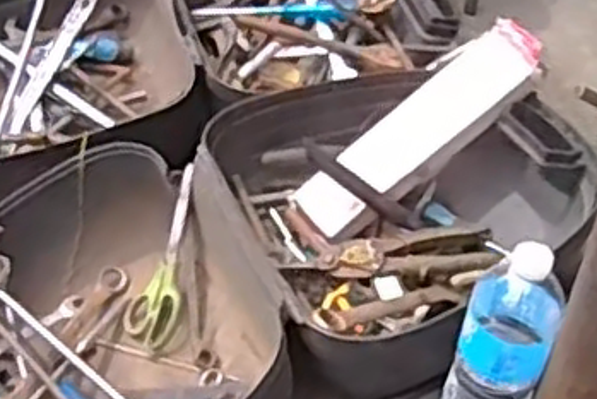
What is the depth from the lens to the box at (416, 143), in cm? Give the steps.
Edges: (313, 229), (536, 37)
True size across the view ≈ 34.9 cm
Size in pixels = √((536 - 313)² + (229 - 37)²) = 294 px
Focal length ≈ 1020 px
Distance from the camera = focal length · true size / size in pixels = 1020 · 34.9 / 294 = 121.1 cm
